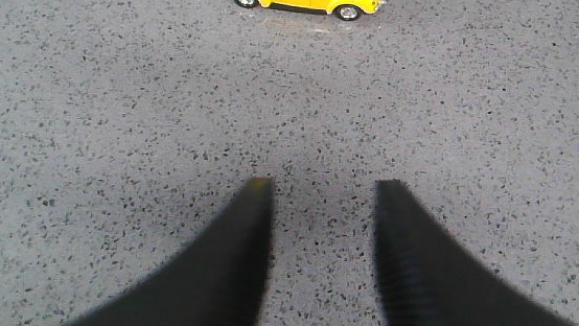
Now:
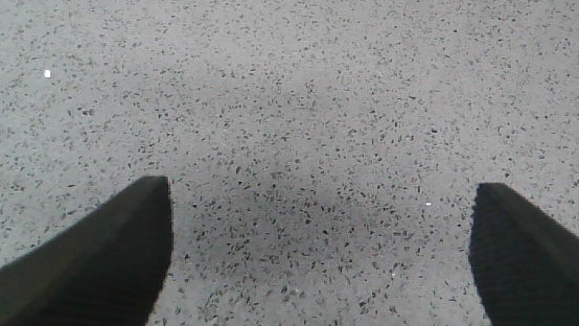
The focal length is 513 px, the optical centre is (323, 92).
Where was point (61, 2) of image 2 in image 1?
[22, 74]
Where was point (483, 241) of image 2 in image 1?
on the gripper
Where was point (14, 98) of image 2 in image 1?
out of view
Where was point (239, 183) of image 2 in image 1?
hidden
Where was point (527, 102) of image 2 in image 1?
[518, 185]
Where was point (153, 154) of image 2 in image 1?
[117, 251]
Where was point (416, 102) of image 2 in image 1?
hidden
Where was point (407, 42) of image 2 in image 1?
[391, 116]
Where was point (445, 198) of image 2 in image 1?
hidden
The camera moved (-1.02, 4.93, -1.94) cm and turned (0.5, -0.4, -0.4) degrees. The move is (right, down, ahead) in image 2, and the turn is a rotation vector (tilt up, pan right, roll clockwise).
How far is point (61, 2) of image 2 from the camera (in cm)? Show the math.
Match in image 1: (22, 74)
Lens distortion: small
Without the rotation = (22, 74) rotated by (-0.5, 0.4, 0.4) degrees = (27, 76)
Parallax in y = 76 - 2 = 74 px
Pixels from centre = 76 - 92 = -16 px
Depth = (focal length * move down - pixels from centre * move ahead) / parallax = (513 * 4.93 - (-16) * (-1.94)) / 74 = (2529.09 - 31.04) / 74 = 2498.05 / 74 = 33.8 cm
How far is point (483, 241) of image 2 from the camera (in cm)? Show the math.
Match in image 1: it moves with the camera, so can't triangulate
Depth by eye ~ 11.1 cm
